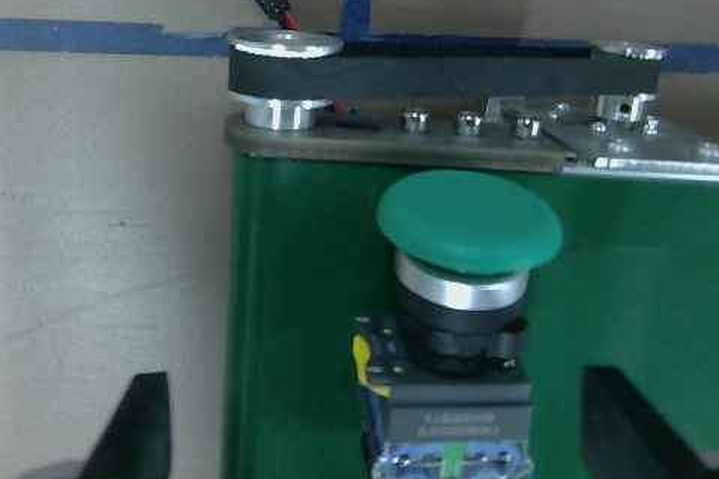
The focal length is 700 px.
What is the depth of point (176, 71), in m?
0.230
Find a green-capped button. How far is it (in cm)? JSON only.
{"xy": [464, 221], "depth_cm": 15.3}
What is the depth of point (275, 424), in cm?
18.7
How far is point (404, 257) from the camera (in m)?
0.160
